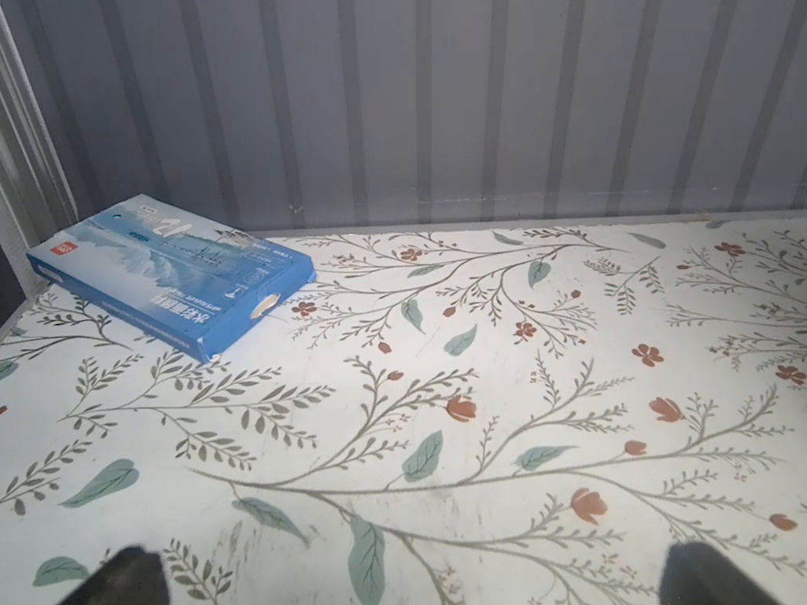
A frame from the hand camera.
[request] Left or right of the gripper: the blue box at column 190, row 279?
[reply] Left.
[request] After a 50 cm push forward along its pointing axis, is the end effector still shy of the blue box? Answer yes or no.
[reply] No.
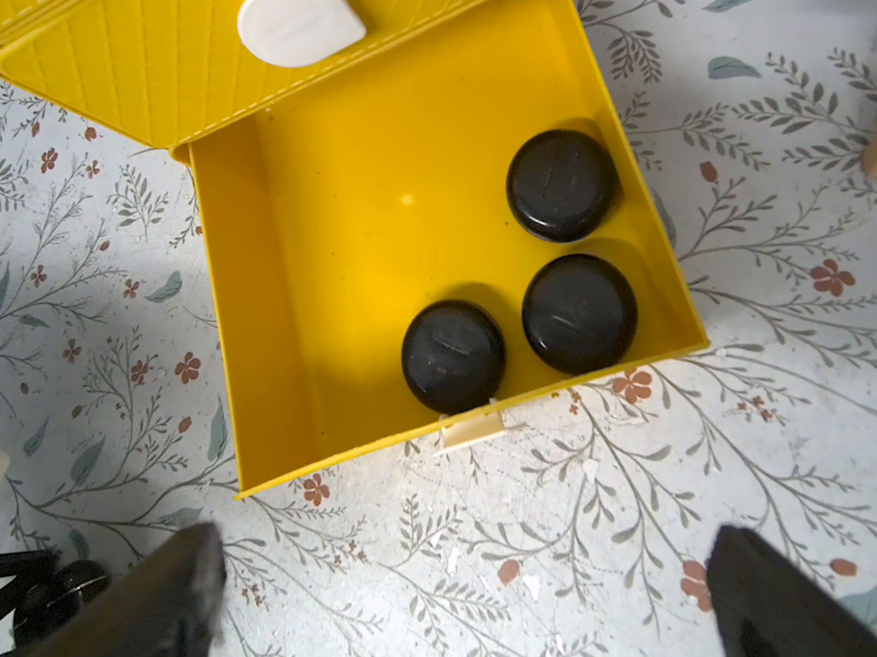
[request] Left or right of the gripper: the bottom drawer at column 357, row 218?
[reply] Left.
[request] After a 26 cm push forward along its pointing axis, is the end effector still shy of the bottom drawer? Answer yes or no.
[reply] No.
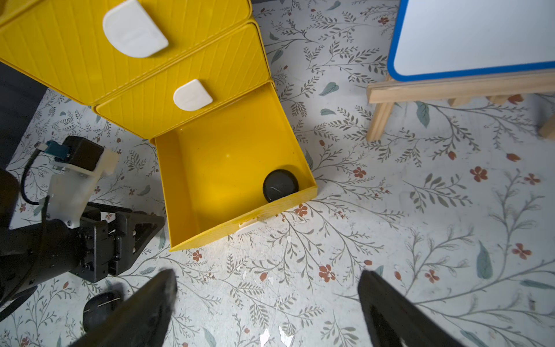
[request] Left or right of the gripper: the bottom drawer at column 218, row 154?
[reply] Left.
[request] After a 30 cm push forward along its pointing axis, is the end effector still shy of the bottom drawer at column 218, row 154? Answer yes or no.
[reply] No.
